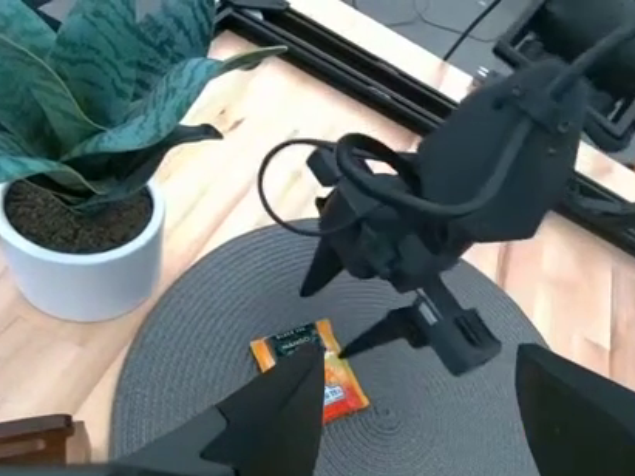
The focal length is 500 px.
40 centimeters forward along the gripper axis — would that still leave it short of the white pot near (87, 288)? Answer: No
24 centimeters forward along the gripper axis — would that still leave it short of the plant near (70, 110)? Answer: No
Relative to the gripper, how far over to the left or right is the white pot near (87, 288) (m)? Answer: 0.191 meters left to line up with the white pot near (87, 288).
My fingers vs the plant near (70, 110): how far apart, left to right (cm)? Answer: About 14.5 centimeters left, I think.
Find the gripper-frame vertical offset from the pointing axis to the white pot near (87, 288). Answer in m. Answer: The up/down move of the end effector in its own frame that lines it up with the white pot near (87, 288) is 0.053 meters down.
